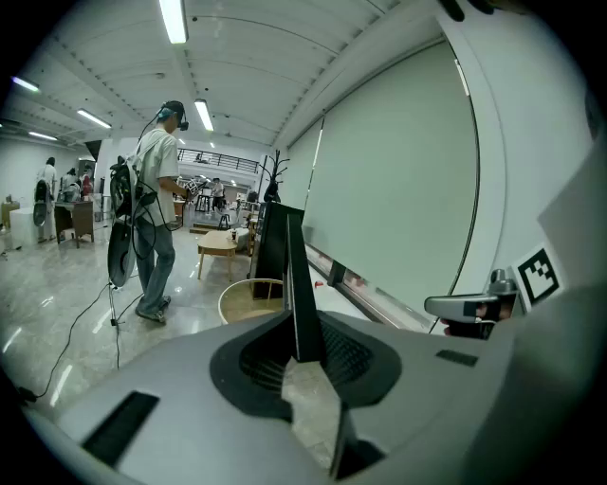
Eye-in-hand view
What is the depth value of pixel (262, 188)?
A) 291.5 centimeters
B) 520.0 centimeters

B

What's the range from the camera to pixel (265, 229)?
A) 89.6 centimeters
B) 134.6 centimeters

B

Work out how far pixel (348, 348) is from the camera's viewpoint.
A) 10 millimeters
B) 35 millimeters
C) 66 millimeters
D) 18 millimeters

C

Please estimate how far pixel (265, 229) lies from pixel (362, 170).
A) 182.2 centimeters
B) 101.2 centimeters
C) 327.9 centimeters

B

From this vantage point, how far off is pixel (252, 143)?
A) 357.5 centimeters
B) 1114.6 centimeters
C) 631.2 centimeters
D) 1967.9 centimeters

A

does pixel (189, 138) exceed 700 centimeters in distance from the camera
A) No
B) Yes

A

